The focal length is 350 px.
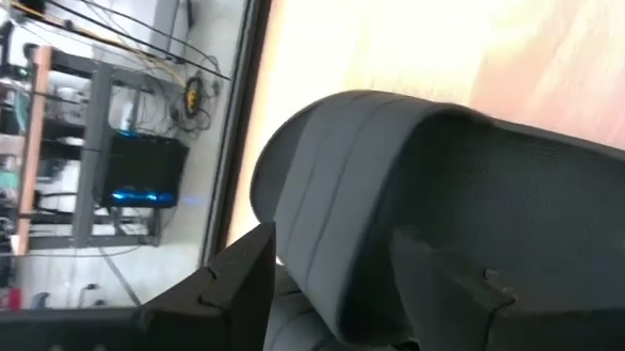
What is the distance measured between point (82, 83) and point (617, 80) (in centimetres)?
265.3

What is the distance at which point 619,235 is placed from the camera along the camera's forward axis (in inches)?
3.70

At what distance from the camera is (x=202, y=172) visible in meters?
2.074

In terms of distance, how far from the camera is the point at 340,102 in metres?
0.142

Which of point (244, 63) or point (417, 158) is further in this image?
point (244, 63)

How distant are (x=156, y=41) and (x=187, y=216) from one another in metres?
1.278

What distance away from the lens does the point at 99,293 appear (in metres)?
3.292

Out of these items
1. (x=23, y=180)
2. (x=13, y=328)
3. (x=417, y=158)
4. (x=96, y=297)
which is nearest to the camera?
(x=13, y=328)

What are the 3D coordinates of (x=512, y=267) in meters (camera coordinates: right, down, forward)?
(0.064, 0.029, 0.111)

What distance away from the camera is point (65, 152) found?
2.251m

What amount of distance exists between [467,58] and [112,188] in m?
2.258

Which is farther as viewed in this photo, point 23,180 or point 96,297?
point 96,297

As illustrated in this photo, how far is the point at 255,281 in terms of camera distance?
0.252 ft

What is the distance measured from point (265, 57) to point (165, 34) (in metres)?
2.420

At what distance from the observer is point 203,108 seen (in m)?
2.114

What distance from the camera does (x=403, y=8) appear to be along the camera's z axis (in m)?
0.189

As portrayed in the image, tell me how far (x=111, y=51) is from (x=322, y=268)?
2.615m

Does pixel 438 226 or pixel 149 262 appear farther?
pixel 149 262

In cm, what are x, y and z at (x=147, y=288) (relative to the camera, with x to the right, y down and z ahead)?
(-122.8, 84.3, 251.6)

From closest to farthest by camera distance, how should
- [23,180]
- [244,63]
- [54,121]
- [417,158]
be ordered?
[417,158], [244,63], [23,180], [54,121]

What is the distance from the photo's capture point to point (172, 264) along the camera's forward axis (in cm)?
226.5

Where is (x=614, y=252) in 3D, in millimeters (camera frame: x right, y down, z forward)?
(82, 21, 94)

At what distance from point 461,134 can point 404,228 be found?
0.132 ft
